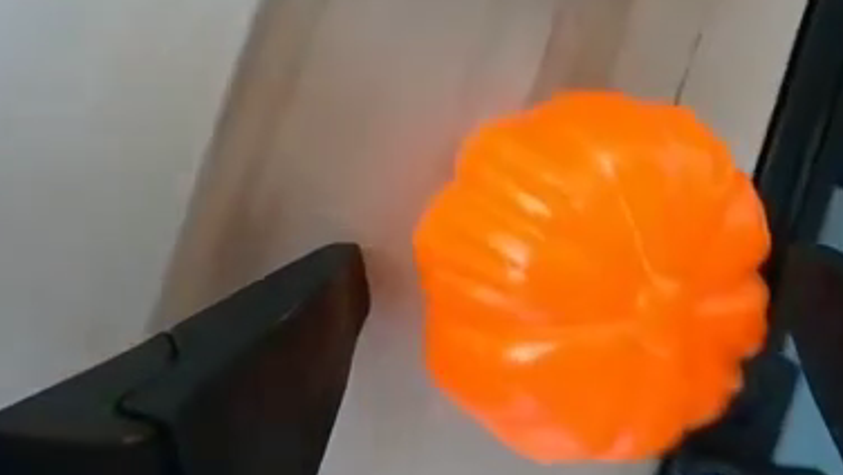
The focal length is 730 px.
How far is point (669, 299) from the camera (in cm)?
9.2
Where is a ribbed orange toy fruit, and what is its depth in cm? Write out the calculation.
Location: (593, 234)
Edges: (591, 92), (591, 458)
Size in the image = 458 - 92 = 366 px
Real size ~ 4.9 cm
Distance from the camera = focal length * real size / size in the image = 730 * 4.9 / 366 = 9.8 cm
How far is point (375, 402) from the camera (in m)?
0.10
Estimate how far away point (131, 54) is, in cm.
8.9
